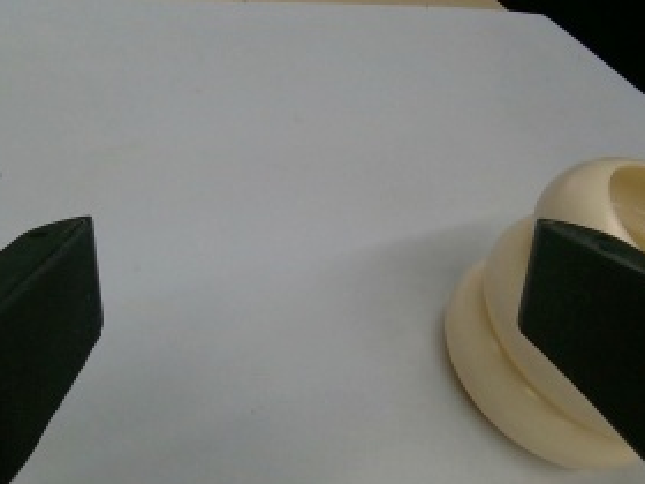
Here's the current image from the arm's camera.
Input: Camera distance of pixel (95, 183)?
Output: Approximately 9.2 inches
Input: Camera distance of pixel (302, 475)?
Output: Approximately 7.2 inches
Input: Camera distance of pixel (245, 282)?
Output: Approximately 9.0 inches
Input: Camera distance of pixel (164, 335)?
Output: Approximately 7.8 inches
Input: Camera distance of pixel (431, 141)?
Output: Approximately 13.9 inches
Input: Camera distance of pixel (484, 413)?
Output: Approximately 8.7 inches
